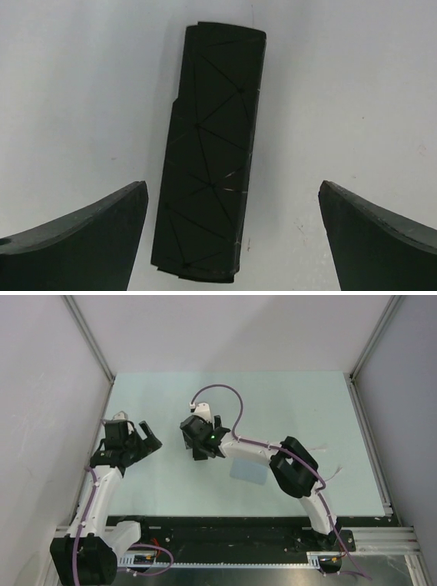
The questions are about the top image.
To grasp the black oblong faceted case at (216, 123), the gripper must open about fifty-four millimetres.
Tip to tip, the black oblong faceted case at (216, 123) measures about one hundred sixty-three millimetres.
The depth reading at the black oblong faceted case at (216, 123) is one hundred eighty-eight millimetres.
